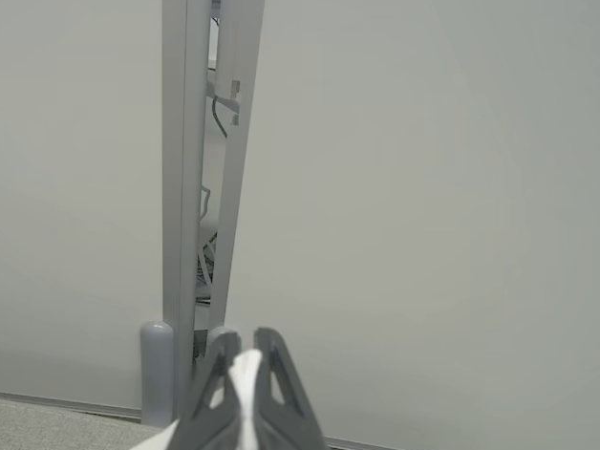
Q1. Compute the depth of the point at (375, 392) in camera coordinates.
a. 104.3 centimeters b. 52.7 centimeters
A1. b

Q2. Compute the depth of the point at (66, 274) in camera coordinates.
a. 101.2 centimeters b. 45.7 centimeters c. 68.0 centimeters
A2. b

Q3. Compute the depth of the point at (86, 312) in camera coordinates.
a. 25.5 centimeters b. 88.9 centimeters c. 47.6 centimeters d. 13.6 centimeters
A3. c

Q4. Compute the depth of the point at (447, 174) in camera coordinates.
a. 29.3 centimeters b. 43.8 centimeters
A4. b

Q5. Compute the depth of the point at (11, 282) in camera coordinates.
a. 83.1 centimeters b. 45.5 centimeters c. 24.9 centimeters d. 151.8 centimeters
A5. b

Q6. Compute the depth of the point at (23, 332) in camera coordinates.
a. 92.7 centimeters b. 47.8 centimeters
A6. b

